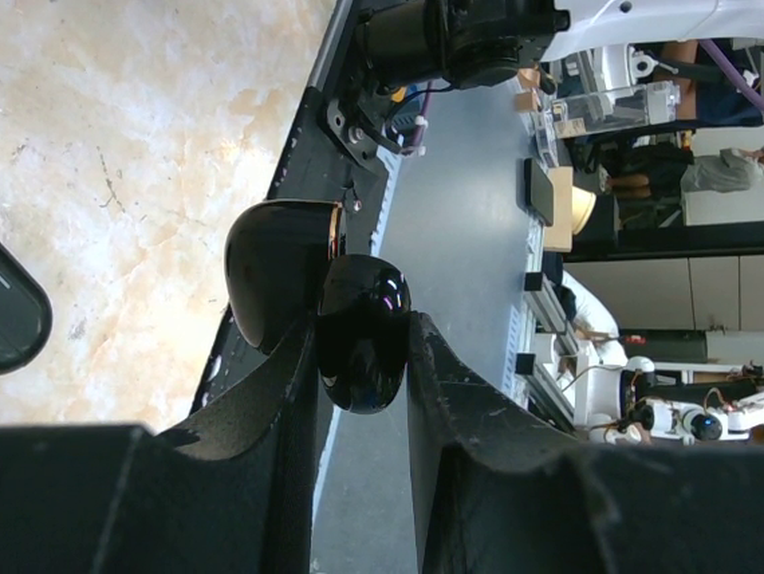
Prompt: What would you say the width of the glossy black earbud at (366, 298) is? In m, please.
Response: Best guess: 0.021 m.

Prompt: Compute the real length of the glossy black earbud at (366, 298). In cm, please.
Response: About 3.7 cm.

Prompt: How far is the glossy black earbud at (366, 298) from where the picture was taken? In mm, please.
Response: The depth is 130 mm.

